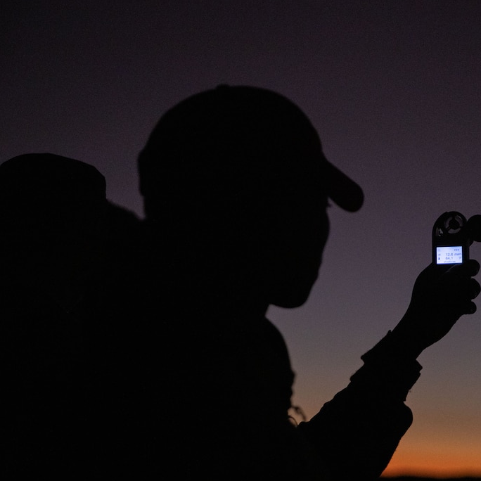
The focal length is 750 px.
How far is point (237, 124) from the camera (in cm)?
82.8
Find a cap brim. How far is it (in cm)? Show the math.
Position in the image: (344, 189)
Edge pixels: (326, 162), (357, 209)
Size in pixels = √((357 - 326)² + (209 - 162)²) = 56 px
True size ≈ 6.7 cm
Depth = focal length · true size / size in pixels = 750 · 6.7 / 56 = 89.7 cm
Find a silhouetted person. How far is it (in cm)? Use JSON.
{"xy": [223, 297], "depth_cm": 78.5}
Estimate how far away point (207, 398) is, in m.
0.743
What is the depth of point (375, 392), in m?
1.037
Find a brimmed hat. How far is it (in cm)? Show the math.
Position in the image: (238, 148)
Edge pixels: (147, 142), (360, 188)
Size in pixels = √((360 - 147)² + (188 - 142)²) = 218 px
True size ≈ 24.3 cm
Depth = focal length · true size / size in pixels = 750 · 24.3 / 218 = 83.6 cm
